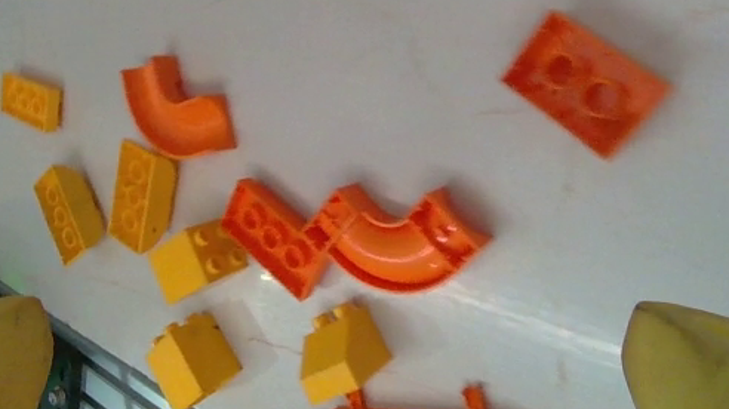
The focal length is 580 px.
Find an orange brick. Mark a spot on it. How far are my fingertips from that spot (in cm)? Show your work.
Where the fingertips would meet: pixel (337, 328), depth: about 9.4 cm
Orange brick: pixel (584, 80), depth: about 20.2 cm
Forward = object depth - fingertip depth = 20.2 - 9.4 = 10.8 cm
Right of the fingertips: about 8.8 cm
Down from the fingertips: about -4.7 cm
Distance = sqrt(forward^2 + right^2 + down^2) = sqrt(10.8^2 + 8.8^2 + (-4.7)^2) = 14.7 cm
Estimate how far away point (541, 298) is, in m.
0.24
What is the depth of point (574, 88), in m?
0.20
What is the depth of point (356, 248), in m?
0.27
